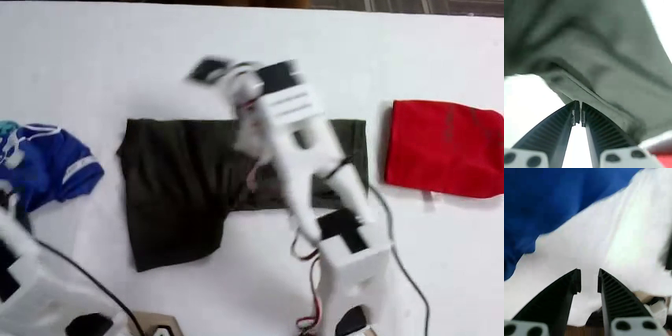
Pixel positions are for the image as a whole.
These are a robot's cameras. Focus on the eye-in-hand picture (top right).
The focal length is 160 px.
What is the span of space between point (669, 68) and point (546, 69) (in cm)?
15.2

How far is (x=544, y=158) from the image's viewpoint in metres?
0.072

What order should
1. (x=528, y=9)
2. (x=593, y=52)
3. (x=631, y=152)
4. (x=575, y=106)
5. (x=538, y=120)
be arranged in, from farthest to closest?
(x=538, y=120)
(x=593, y=52)
(x=528, y=9)
(x=575, y=106)
(x=631, y=152)

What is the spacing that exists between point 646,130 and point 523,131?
0.181 m

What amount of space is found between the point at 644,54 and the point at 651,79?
0.111 feet

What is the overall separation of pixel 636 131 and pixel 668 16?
157mm

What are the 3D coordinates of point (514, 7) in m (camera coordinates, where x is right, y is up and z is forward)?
(-0.076, 0.079, 0.164)

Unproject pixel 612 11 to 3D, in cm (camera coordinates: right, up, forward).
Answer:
(2.6, 7.8, 17.1)

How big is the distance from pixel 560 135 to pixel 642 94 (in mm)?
147

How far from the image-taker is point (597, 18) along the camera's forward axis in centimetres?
17.3

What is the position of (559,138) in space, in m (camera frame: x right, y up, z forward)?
(-0.017, -0.032, 0.092)

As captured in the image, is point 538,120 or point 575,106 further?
point 538,120

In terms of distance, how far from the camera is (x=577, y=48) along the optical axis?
18.3 cm

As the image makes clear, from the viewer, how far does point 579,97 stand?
212 mm

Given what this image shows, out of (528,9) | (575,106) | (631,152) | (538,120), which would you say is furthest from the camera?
(538,120)

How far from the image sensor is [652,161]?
0.072 metres

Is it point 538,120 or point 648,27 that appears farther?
point 538,120

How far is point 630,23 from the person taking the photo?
0.175m

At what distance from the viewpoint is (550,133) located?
96mm

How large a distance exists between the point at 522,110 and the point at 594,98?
0.100m

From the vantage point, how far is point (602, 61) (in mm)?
192

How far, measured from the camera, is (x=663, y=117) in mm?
225
